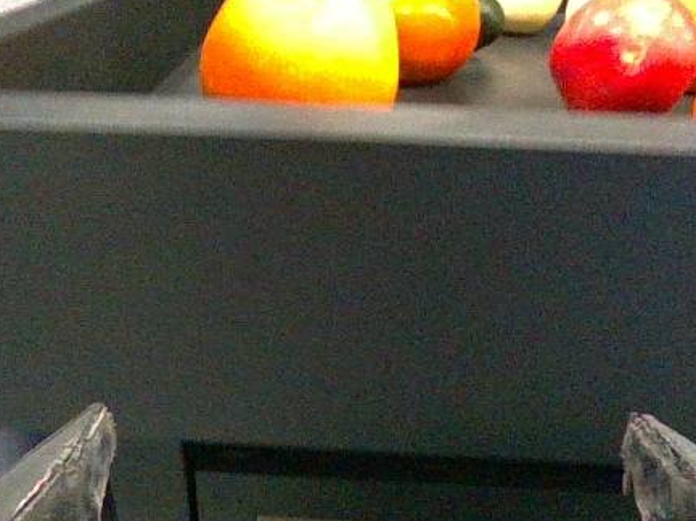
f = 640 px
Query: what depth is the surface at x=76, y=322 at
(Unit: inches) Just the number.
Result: 6.9
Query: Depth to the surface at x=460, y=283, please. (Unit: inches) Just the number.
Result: 6.7
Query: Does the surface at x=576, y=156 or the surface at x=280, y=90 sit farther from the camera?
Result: surface at x=280, y=90
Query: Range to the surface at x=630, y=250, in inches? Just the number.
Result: 6.5
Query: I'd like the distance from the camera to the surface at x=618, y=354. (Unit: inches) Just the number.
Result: 7.0
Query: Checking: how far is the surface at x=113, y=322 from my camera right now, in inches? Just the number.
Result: 6.9
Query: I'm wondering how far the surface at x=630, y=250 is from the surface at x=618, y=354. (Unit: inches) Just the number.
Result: 1.2
